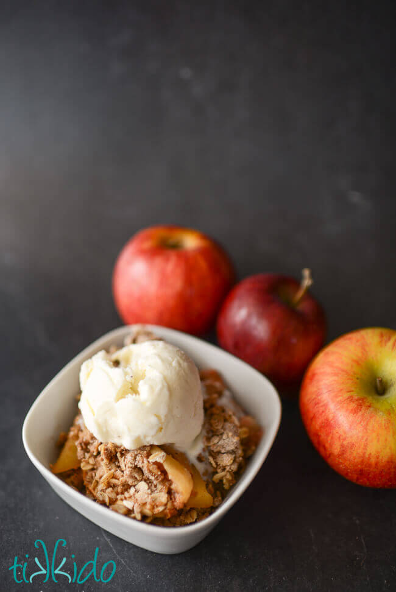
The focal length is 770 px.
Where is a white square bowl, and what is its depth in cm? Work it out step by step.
Pixel: (64, 413)
Edge pixels: (29, 457), (279, 413)
Apparent span = √((279 - 29)² + (457 - 413)²) = 254 px
Real span ≈ 13.5 cm
Distance = focal length × real span / apparent span = 770 × 13.5 / 254 = 40.9 cm
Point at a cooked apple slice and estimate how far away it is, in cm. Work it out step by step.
Pixel: (175, 475)
Edge pixels: (158, 446), (187, 499)
Apparent span = √((187 - 158)² + (499 - 446)²) = 60 px
Real span ≈ 2.9 cm
Distance = focal length × real span / apparent span = 770 × 2.9 / 60 = 37.2 cm
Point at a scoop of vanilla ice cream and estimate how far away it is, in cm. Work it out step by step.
Pixel: (142, 396)
Edge pixels: (81, 389), (203, 404)
Apparent span = √((203 - 81)² + (404 - 389)²) = 123 px
Real span ≈ 6.1 cm
Distance = focal length × real span / apparent span = 770 × 6.1 / 123 = 38.2 cm
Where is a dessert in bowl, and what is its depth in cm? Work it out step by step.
Pixel: (164, 436)
Edge pixels: (25, 443), (277, 427)
Apparent span = √((277 - 25)² + (443 - 427)²) = 253 px
Real span ≈ 12.8 cm
Distance = focal length × real span / apparent span = 770 × 12.8 / 253 = 39.0 cm
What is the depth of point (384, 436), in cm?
39.6
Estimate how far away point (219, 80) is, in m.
0.606
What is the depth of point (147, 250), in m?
0.507
